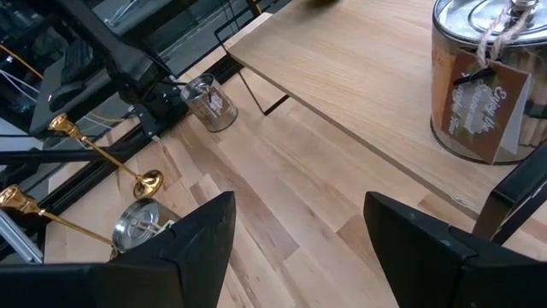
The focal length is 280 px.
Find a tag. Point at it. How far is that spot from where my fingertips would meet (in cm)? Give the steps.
Where the fingertips would meet: at (305, 201), depth ≈ 10.9 cm
Tag: at (485, 102), depth ≈ 13.0 cm
Ahead = object depth − fingertip depth = 13.0 − 10.9 = 2.1 cm
Right of the fingertips ≈ 8.7 cm
Down from the fingertips ≈ -4.3 cm
Straight-line distance = √(ahead² + right² + down²) = √(2.1² + 8.7² + (-4.3)²) = 9.9 cm
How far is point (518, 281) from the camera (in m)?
0.047
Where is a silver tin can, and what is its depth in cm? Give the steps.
Position in the image: (143, 219)
Edges: (112, 240), (163, 206)
Apparent size = √((163 − 112)² + (240 − 206)²) = 61 px
True size ≈ 8.0 cm
Distance = focal length × true size ÷ apparent size = 280 × 8.0 ÷ 61 = 36.7 cm
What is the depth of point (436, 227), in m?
0.074
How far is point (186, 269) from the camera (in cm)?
6.1
